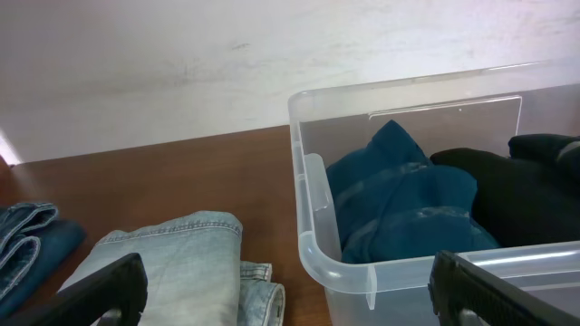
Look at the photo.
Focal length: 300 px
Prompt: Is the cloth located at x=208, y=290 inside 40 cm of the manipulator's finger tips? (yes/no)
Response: yes

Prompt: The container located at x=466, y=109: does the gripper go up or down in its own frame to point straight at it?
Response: down

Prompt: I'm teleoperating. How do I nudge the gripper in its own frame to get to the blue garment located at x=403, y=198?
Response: right: 10.3 cm, down: 7.4 cm and forward: 15.6 cm

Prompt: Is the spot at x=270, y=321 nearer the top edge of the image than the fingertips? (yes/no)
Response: no

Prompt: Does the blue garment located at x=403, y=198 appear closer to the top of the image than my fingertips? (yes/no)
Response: yes

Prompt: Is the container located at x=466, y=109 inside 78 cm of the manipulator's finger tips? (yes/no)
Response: yes

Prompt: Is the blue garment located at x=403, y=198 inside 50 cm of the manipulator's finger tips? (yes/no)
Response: yes

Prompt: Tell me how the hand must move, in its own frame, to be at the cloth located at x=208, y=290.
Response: left: 6.8 cm, down: 13.0 cm and forward: 10.2 cm

